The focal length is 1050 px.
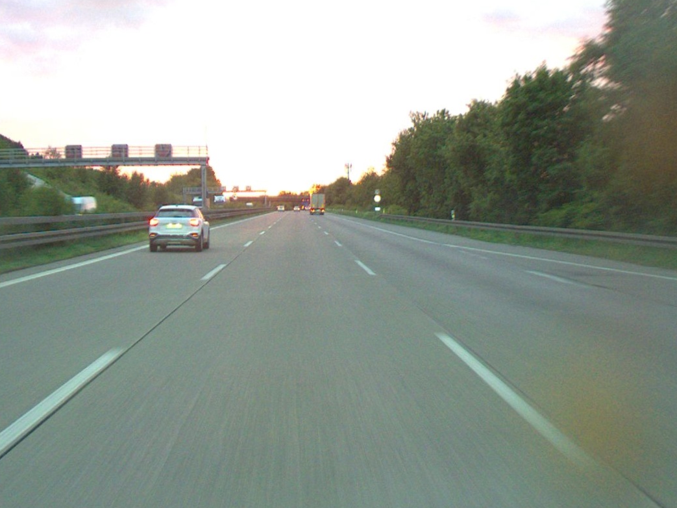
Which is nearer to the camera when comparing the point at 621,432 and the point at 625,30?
the point at 621,432

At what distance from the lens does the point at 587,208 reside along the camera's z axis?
4644 cm

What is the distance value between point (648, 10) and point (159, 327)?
39347 millimetres

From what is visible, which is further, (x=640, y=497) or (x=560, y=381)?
(x=560, y=381)

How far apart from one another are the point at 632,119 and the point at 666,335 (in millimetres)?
31005

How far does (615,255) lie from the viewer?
32337 millimetres

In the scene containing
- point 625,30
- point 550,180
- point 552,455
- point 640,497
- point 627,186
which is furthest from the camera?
point 550,180

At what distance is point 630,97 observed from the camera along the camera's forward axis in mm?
41353

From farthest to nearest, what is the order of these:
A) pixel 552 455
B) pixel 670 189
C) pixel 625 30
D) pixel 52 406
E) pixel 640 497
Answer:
pixel 625 30 → pixel 670 189 → pixel 52 406 → pixel 552 455 → pixel 640 497

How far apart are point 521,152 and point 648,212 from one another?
2359 centimetres

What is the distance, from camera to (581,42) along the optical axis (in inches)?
1996

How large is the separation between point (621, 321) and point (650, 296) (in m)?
4.41

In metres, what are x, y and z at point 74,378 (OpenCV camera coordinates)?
(-2.40, 1.07, 9.54)

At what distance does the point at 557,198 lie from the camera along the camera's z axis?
56.8 meters

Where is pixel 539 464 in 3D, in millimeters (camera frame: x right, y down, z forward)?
(1218, 1215, 6468)

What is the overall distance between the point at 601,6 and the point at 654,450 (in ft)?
152

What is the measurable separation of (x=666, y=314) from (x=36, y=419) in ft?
35.5

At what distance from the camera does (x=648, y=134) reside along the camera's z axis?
4077cm

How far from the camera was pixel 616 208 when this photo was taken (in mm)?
43709

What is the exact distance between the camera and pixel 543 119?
58.2 metres

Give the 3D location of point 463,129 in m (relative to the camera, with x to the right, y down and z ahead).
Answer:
(9.44, -8.98, 79.26)

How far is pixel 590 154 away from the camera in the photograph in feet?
160

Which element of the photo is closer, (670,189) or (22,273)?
(22,273)
